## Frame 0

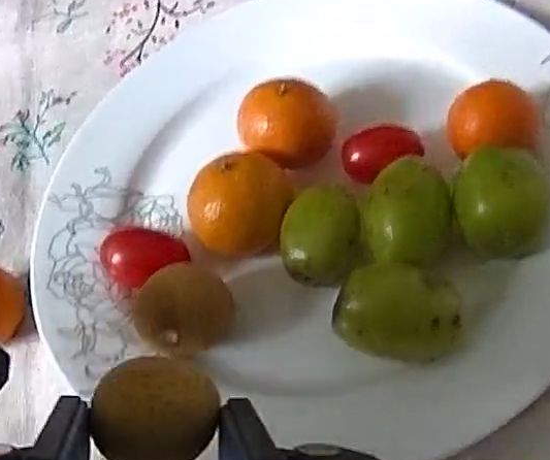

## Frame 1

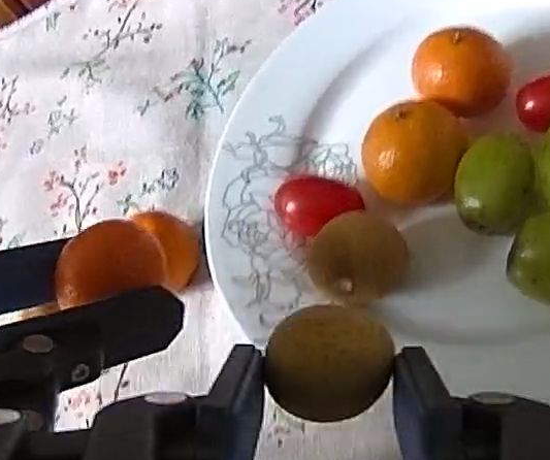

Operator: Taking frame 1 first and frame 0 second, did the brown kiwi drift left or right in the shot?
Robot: left
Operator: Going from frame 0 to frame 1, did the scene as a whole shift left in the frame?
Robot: no
